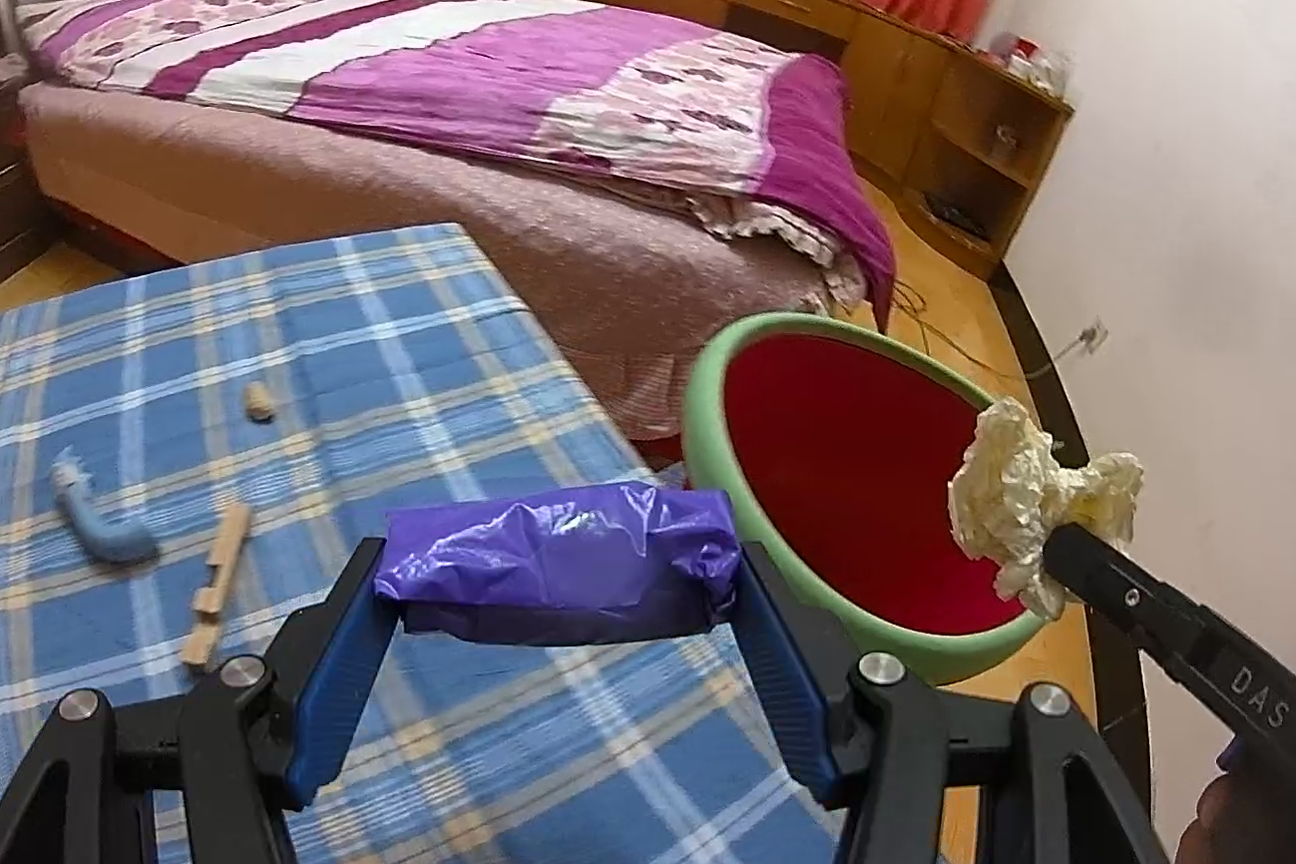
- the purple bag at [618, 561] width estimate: 3.0 cm
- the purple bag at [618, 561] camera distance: 11.0 cm
